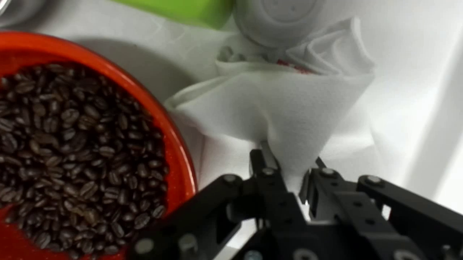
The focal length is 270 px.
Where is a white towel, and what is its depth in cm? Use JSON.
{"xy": [282, 105], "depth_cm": 14.1}
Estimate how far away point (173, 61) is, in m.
0.174
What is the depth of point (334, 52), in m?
0.149
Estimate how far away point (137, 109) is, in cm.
16.7
